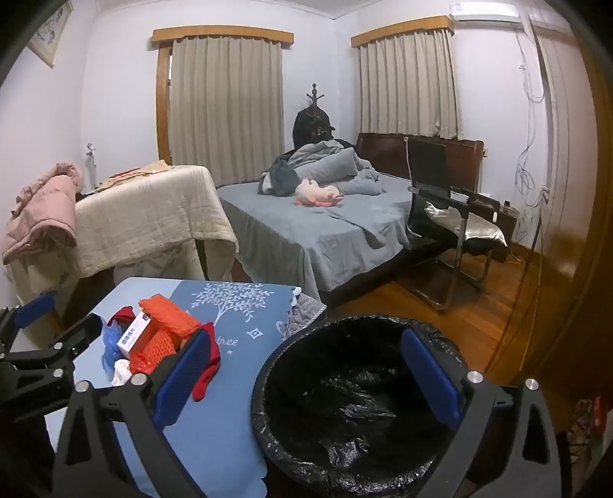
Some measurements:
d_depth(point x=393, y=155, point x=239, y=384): 229cm
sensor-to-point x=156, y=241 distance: 75cm
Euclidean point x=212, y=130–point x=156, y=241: 221cm
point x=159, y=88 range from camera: 175cm
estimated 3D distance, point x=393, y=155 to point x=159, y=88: 300cm
